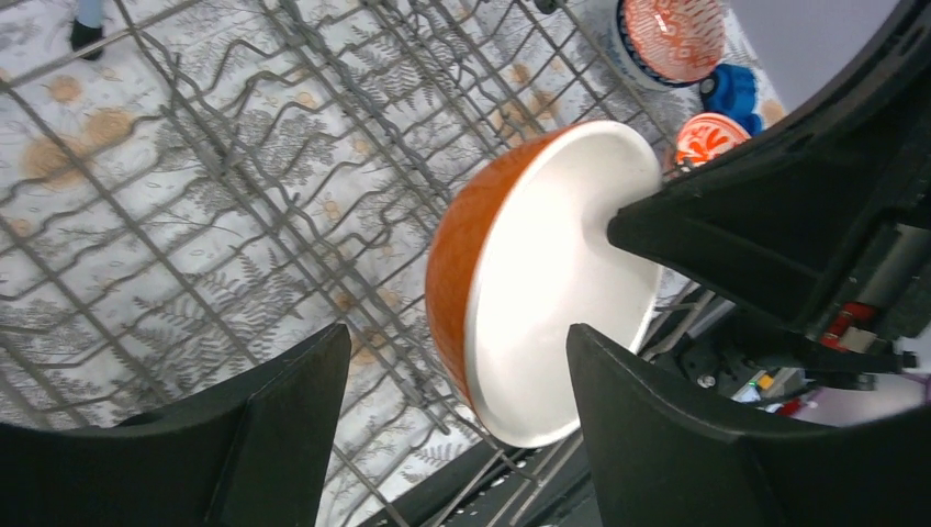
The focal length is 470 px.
Prompt: do i go right to grab the orange bowl at x=528, y=273?
(A) Yes (B) No
Response: (A)

Prompt: From the tips of the fingers, how far forward along the approach axis is the orange bowl at x=528, y=273?
(A) 46 millimeters (B) 70 millimeters
Response: (A)

